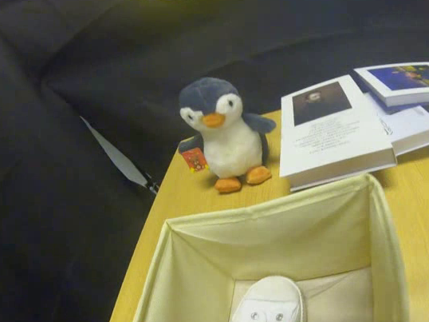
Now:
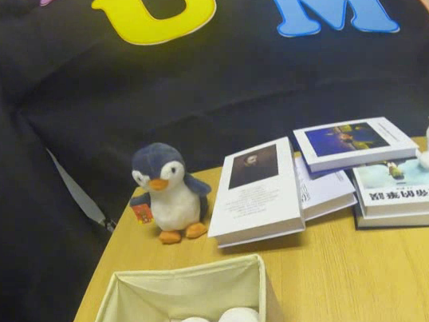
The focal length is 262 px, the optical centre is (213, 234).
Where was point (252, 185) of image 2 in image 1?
[323, 119]
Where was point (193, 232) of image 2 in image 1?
[256, 178]
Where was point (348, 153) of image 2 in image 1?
[423, 89]
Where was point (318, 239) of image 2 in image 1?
[405, 179]
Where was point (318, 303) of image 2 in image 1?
[420, 254]
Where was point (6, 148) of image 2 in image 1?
[31, 117]
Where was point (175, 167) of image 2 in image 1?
[232, 100]
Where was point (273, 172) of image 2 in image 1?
[345, 105]
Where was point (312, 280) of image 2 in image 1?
[409, 226]
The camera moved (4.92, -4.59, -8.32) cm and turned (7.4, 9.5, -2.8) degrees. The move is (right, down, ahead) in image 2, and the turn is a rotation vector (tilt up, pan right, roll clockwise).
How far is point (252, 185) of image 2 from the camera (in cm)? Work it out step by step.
Same point in image 1: (323, 119)
Lens distortion: too large to triangulate
Depth: about 48.2 cm
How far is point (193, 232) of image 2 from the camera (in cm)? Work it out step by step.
Same point in image 1: (256, 178)
Lens distortion: too large to triangulate
Depth: about 55.7 cm
